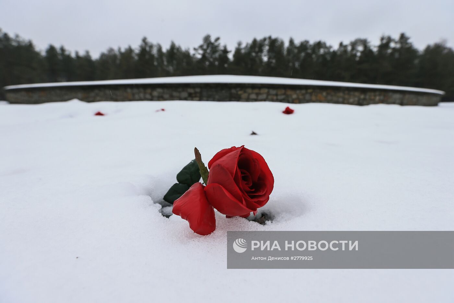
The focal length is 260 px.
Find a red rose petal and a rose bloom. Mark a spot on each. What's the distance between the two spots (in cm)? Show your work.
Red rose petal: pixel (196, 210), depth ≈ 22.7 cm
Rose bloom: pixel (227, 189), depth ≈ 22.5 cm
Difference in the image plane ≈ 3.4 cm
Depth difference = 22.7 − 22.5 = 0.2 cm
Total distance = √(difference in the image plane² + depth difference²) = √(3.4² + 0.2²) = 3.4 cm
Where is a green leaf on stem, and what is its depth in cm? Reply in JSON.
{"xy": [201, 166], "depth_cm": 27.0}
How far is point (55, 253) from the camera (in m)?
0.23
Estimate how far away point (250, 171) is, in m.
0.24
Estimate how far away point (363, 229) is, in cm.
25.1
